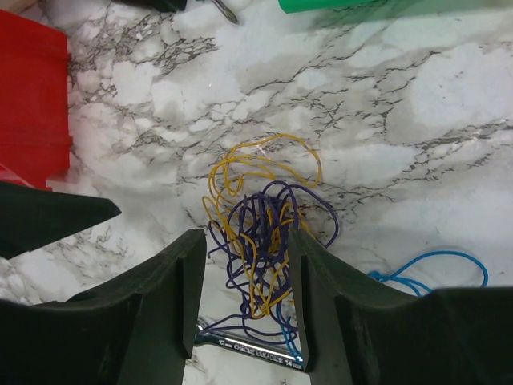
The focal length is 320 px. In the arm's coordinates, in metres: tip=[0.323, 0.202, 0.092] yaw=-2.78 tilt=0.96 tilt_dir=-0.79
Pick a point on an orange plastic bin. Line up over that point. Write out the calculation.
Orange plastic bin: at (34, 134)
Going straight down, the gripper lands at: (306, 220)
Offset right in the picture ≈ -0.267 m
Offset up in the picture ≈ 0.078 m
Picture right, in the arm's axes = (cos(yaw), sin(yaw)) = (cos(-2.78), sin(-2.78)) = (-0.935, -0.354)
Picture up, in the arm's axes = (-sin(yaw), cos(yaw)) = (0.354, -0.935)
Move = offset right × picture right + offset up × picture up = -0.267 × (-0.935, -0.354) + 0.078 × (0.354, -0.935) = (0.277, 0.022) m
New position = tip + move = (0.323, 0.202) + (0.277, 0.022) = (0.600, 0.224) m
Length of the move = √(0.277² + 0.022²) = 0.278 m
Lined up before the move (within 0.02 m)? 0.278 ≥ 0.02, so no
